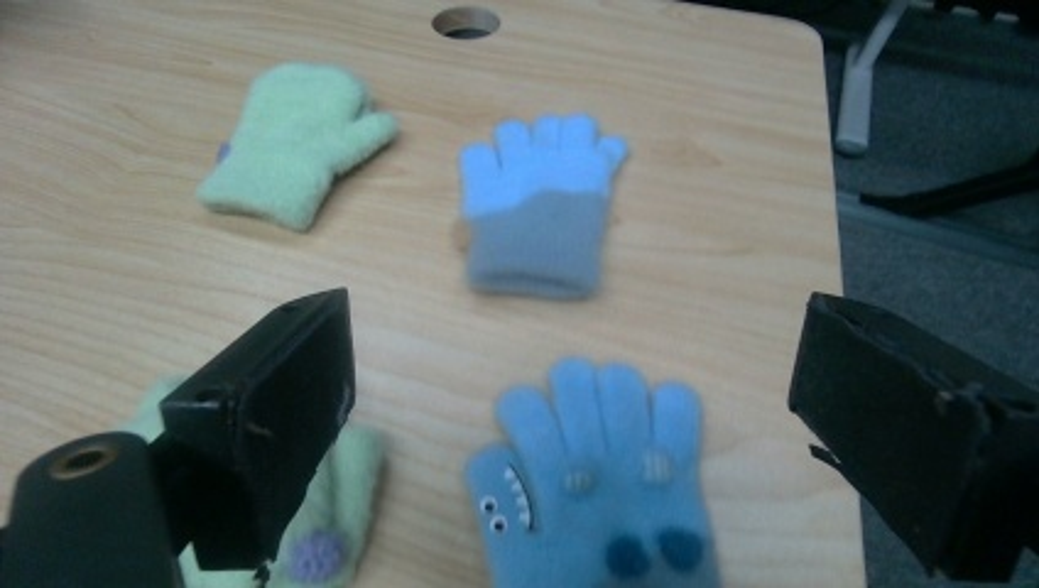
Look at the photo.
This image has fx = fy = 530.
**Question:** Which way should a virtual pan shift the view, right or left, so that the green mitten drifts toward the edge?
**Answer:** right

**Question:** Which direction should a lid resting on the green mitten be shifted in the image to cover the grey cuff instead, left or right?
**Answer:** right

